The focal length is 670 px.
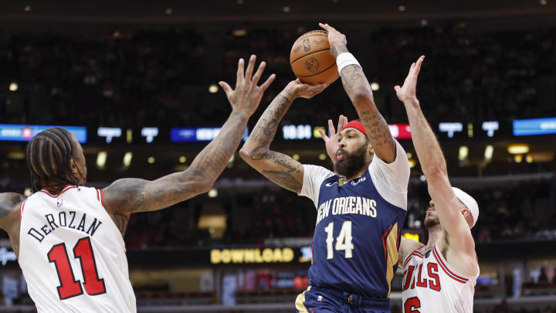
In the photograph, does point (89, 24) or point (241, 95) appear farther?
point (89, 24)

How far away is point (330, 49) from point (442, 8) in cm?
2384

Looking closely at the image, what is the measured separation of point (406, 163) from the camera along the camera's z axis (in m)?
4.34

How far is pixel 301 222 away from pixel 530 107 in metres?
9.28

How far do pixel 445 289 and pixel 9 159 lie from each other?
74.9 feet

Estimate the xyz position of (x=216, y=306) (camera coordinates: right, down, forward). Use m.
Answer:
(-1.95, 4.77, 21.20)

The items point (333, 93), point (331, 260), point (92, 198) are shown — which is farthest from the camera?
point (333, 93)

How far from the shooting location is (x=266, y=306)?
814 inches

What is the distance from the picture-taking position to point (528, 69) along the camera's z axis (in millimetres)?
24969

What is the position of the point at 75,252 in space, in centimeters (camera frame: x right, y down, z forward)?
(-95, 45, 313)

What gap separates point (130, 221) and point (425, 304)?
19.3 metres

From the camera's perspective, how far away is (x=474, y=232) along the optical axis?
2205cm

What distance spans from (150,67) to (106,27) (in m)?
4.05

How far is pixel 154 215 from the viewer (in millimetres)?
23750

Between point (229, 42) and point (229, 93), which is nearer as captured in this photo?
point (229, 93)

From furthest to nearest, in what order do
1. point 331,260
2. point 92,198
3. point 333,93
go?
1. point 333,93
2. point 331,260
3. point 92,198

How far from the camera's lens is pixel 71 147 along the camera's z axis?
331 cm

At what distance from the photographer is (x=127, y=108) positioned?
78.3 feet

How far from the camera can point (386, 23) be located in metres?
28.6

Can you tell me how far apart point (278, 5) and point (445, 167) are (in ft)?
75.8

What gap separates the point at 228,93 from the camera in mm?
3613

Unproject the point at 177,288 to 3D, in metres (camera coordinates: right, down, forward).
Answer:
(-3.63, 4.76, 24.00)

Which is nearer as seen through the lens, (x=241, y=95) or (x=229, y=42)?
(x=241, y=95)
